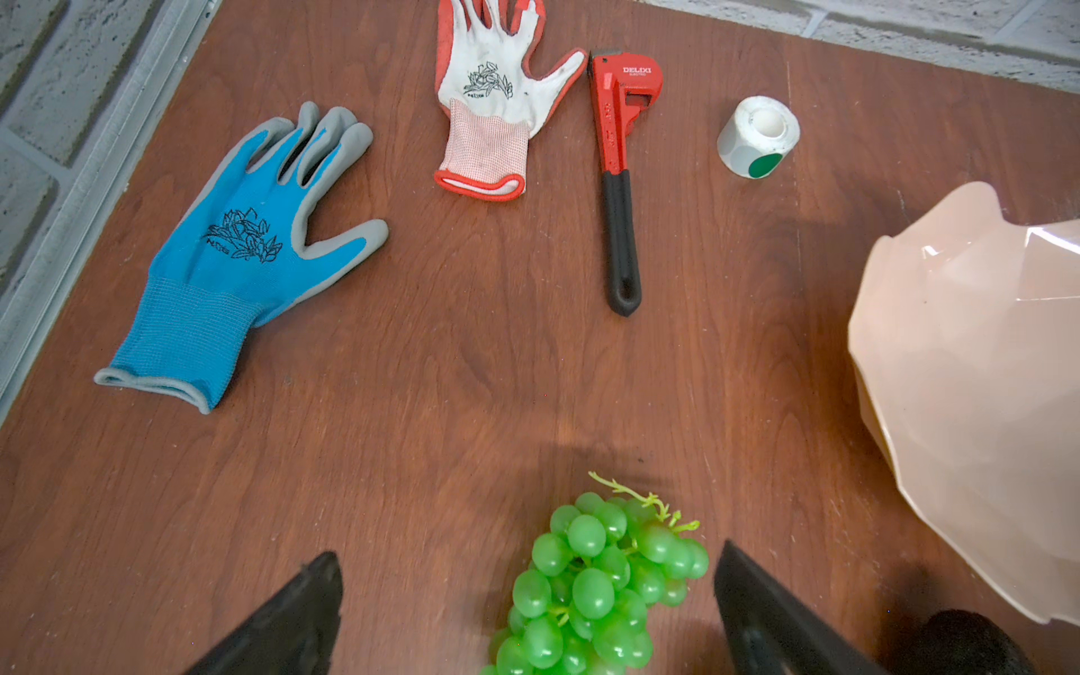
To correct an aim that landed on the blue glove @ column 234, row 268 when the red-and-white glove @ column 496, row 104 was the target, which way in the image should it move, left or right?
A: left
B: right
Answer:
B
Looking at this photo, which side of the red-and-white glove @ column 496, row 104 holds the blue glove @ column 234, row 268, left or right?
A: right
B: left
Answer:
B
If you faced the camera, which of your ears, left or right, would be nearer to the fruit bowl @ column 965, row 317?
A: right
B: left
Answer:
B
